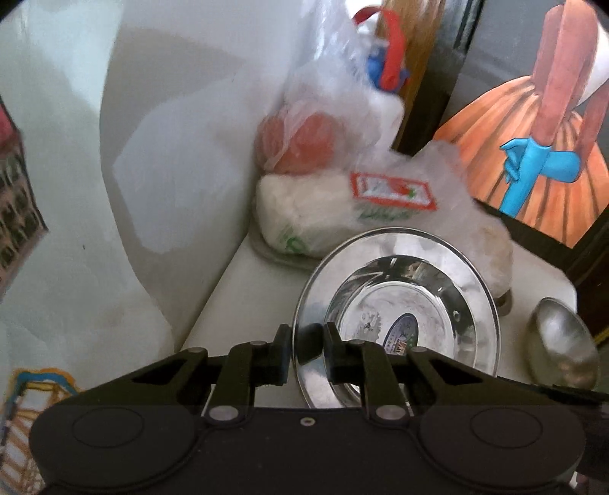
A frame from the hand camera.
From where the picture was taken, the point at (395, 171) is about 26.1 cm away.
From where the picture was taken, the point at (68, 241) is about 7.8 cm away.
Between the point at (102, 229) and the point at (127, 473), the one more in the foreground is the point at (127, 473).
